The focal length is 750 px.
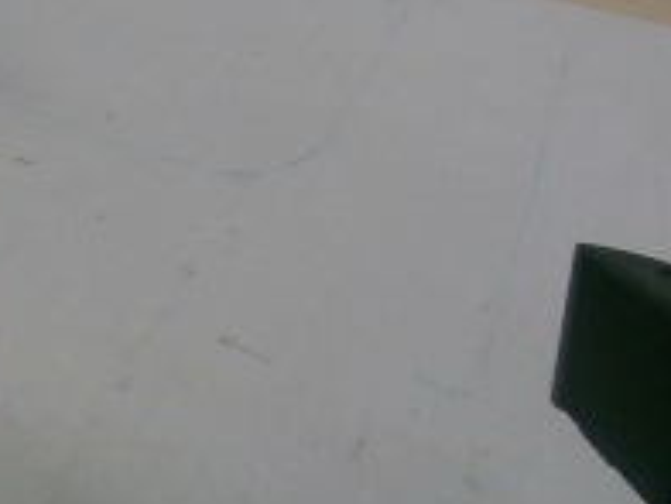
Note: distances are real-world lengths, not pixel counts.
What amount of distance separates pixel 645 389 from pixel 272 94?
218 mm

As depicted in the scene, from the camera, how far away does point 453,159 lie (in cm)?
27.2

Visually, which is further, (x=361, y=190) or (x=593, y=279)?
(x=361, y=190)

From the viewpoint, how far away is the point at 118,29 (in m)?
0.311

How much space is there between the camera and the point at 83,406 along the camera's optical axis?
0.577ft

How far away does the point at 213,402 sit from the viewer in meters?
0.184

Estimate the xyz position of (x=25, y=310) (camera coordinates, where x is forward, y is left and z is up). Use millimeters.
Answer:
(194, 85, -16)

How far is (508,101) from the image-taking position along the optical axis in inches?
11.97

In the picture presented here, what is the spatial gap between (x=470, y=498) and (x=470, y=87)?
18.1cm

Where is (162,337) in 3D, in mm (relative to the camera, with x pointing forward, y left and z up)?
(196, 47, -23)

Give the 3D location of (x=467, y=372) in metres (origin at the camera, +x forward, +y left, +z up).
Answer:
(0.204, -0.033, -0.031)

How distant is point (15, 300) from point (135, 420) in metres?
0.053

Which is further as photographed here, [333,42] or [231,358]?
[333,42]

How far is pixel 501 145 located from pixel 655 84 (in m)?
0.088

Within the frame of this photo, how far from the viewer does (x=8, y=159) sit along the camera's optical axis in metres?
0.239

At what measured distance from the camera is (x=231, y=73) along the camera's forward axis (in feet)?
0.970

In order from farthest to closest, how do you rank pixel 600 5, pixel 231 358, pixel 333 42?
pixel 600 5
pixel 333 42
pixel 231 358

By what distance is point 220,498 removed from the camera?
0.166 meters

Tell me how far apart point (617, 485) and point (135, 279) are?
0.132m

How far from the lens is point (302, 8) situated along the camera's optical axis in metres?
0.344

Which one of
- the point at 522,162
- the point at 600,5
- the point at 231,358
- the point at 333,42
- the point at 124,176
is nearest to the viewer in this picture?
the point at 231,358

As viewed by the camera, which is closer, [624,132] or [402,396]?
[402,396]

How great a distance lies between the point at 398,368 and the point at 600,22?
236 millimetres
